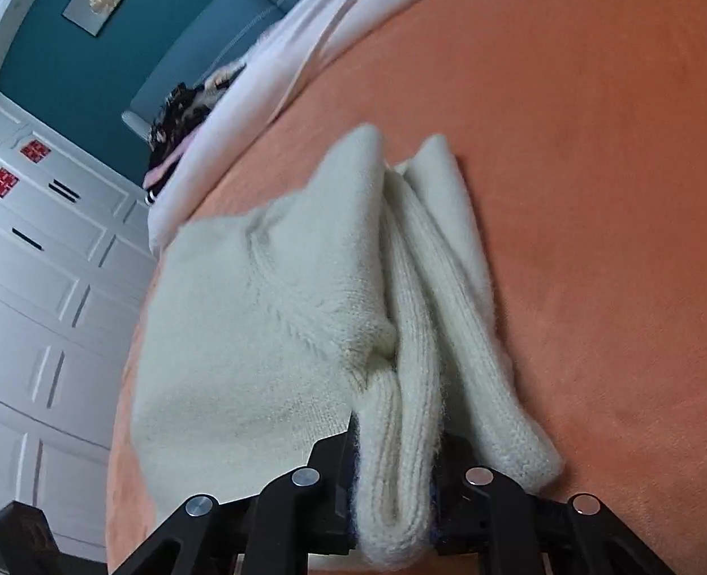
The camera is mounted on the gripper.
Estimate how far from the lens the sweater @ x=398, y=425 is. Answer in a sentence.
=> The camera is 3.9 inches from the sweater @ x=398, y=425.
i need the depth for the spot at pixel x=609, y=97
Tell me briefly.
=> 6.7 inches from the camera.
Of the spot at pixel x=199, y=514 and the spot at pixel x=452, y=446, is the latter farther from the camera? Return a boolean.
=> True
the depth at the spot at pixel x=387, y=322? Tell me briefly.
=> Looks like 5.0 inches.
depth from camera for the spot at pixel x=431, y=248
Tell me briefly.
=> Roughly 6.0 inches.
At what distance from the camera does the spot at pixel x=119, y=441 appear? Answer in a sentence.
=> I'd estimate 22.3 inches.
